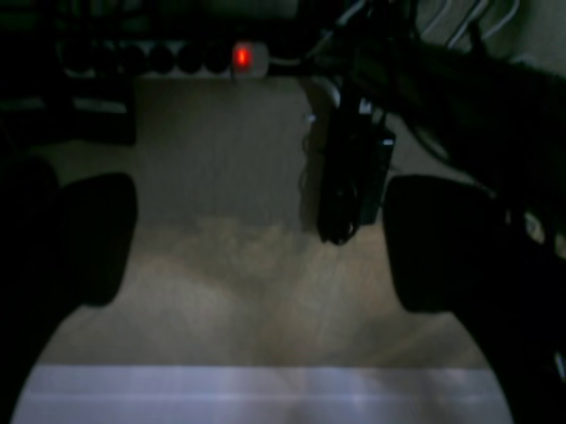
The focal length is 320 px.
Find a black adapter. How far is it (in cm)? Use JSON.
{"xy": [351, 177], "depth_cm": 60.4}
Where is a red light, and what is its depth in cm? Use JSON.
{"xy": [242, 57], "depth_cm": 45.7}
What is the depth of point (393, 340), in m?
0.94
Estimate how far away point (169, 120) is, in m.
0.61
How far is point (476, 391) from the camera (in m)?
0.97
